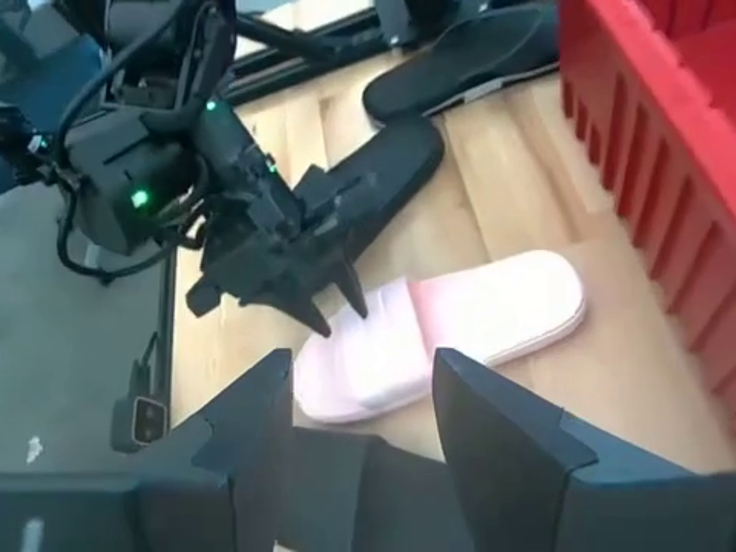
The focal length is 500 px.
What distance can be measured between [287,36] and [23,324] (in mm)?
1813

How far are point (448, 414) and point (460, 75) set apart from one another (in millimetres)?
534

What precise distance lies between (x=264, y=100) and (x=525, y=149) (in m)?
0.361

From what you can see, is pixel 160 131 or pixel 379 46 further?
pixel 379 46

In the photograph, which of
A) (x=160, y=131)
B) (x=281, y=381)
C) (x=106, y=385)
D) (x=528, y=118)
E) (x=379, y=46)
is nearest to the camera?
(x=281, y=381)

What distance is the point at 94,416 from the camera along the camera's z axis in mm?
1536

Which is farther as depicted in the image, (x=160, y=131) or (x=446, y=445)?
(x=160, y=131)

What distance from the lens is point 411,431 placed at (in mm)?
418

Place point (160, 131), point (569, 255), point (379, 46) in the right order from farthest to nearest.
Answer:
point (379, 46) → point (569, 255) → point (160, 131)

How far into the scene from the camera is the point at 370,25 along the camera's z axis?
66.9cm

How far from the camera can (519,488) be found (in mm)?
73

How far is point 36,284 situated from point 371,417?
203.4 cm

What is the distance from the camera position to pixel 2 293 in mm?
1964

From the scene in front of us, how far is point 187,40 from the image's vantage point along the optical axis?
0.299 metres

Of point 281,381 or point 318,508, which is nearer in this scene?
point 281,381

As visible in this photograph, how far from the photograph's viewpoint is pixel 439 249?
495mm

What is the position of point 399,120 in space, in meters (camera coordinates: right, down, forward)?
(0.033, -0.172, 0.554)

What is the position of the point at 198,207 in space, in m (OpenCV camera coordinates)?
(-0.123, -0.049, 0.351)

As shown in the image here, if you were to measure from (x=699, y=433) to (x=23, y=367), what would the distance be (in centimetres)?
204.8

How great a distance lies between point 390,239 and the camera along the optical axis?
51.5cm

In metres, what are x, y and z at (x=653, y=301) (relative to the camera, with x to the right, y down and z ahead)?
(0.228, 0.020, 0.419)

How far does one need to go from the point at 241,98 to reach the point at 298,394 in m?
0.452

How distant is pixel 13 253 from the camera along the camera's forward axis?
2.073m
